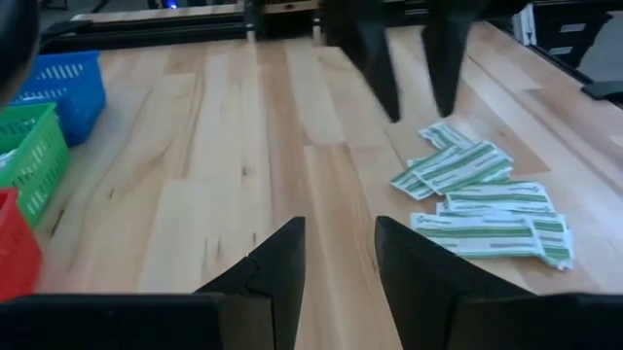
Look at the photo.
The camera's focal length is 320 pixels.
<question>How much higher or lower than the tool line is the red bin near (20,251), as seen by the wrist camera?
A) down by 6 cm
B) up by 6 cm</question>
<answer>A</answer>
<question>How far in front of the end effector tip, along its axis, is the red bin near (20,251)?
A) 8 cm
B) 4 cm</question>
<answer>A</answer>
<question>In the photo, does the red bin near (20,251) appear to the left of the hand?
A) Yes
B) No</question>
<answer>A</answer>
